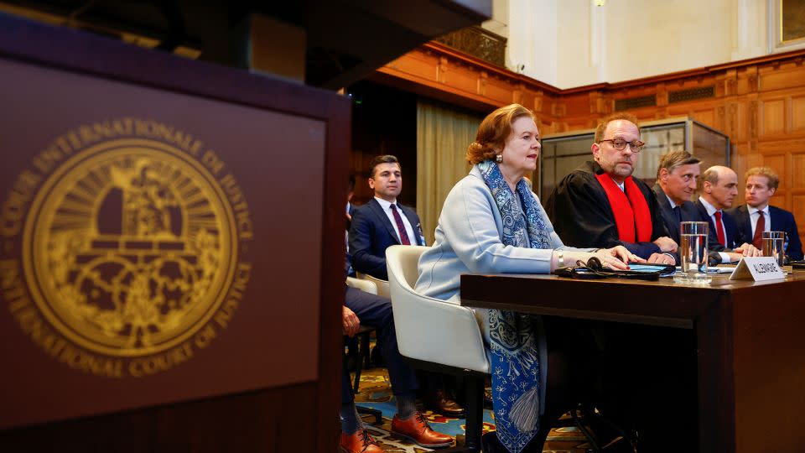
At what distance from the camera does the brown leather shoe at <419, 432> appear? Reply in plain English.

Estimated at 289 cm.

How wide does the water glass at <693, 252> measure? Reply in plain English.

I'd say 7 cm.

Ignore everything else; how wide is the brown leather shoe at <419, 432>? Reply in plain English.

Maybe 10 cm.

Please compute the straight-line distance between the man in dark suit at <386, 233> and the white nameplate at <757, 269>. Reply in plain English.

~208 cm

